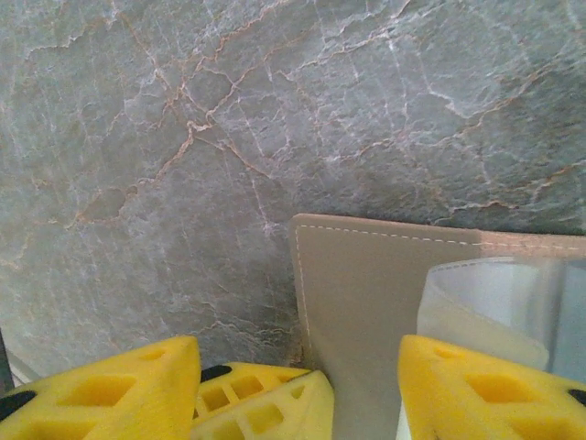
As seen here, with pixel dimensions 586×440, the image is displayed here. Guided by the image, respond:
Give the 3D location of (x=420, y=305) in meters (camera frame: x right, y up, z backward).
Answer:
(0.038, -0.027, -0.109)

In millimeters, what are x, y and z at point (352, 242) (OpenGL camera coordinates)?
(18, -8, -117)

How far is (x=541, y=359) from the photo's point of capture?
90mm

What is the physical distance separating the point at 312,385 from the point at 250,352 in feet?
0.159

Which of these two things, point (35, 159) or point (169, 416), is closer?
point (169, 416)

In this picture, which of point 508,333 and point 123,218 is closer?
point 508,333

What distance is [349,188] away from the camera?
0.116 metres

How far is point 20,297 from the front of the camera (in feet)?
1.082

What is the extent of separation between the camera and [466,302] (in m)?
0.099

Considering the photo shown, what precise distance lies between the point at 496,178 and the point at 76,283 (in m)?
0.269

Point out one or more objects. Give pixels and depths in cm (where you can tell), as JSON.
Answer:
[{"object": "pale clear pocket", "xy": [494, 302]}, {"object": "card holder", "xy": [366, 292], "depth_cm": 11.9}]

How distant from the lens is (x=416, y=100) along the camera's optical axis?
0.098 meters

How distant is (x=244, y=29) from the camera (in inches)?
4.86

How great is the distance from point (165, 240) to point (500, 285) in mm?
148

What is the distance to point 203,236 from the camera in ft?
0.532

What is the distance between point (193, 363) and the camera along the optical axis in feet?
0.297

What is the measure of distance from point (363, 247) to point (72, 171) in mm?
191
